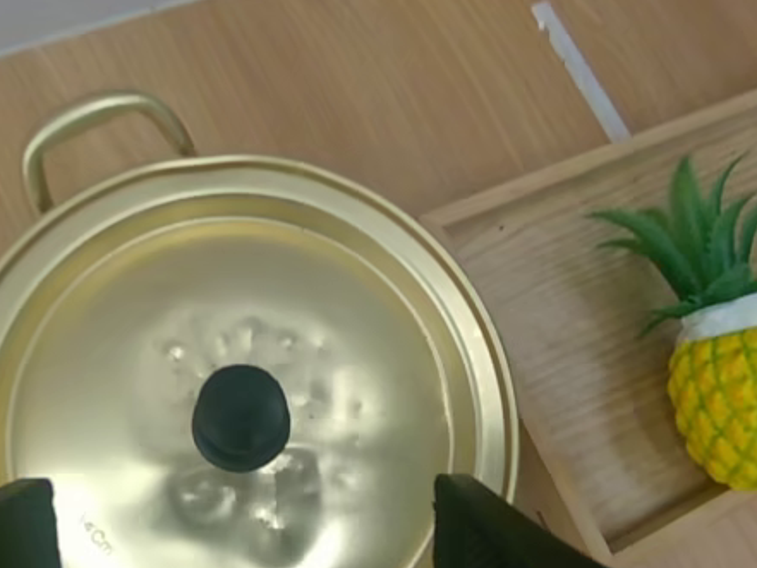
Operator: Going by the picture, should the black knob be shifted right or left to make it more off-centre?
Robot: left
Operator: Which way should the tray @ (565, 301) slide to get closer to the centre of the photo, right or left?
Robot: left
